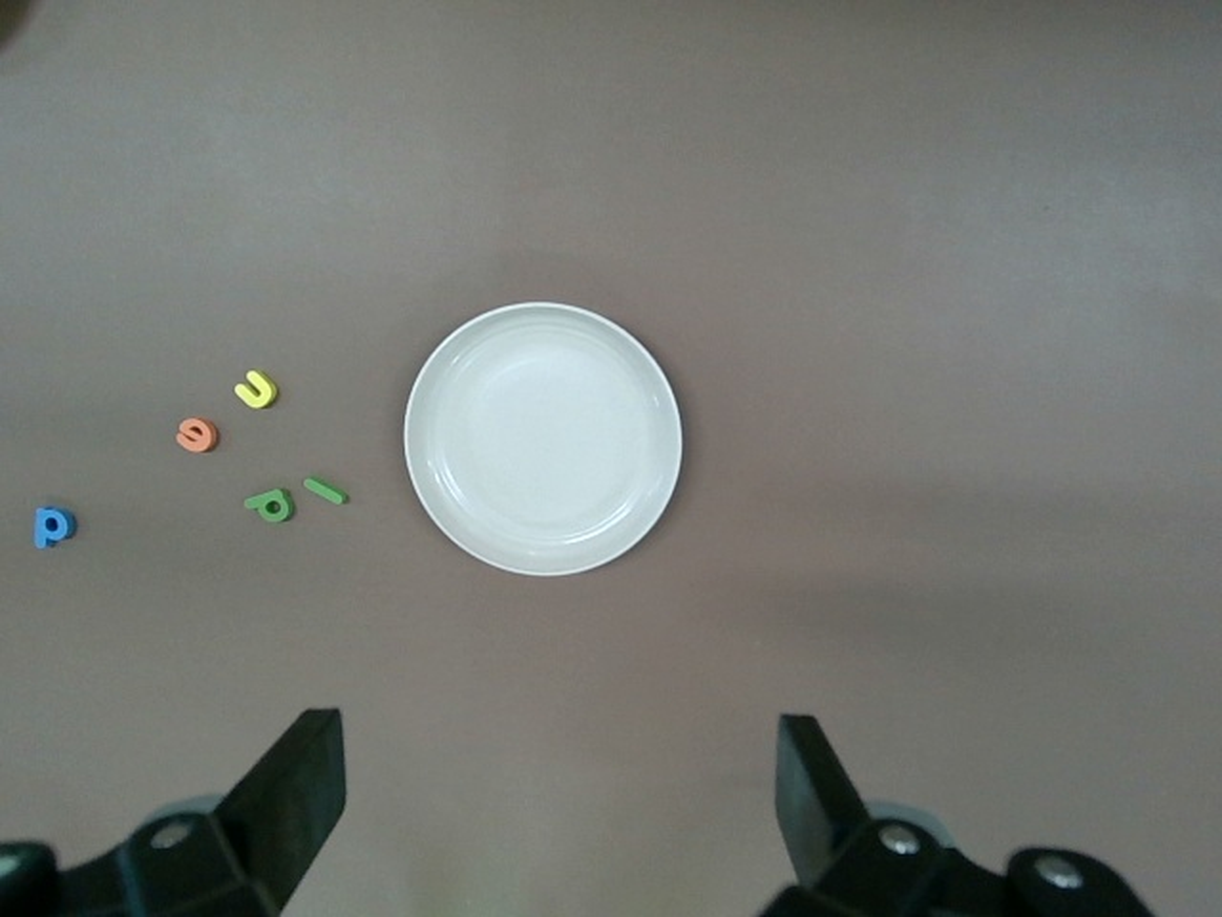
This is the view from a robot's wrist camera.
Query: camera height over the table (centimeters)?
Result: about 54.1 cm
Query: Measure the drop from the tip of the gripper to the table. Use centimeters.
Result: about 39.4 cm
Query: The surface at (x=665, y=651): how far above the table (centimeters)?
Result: about 0.0 cm
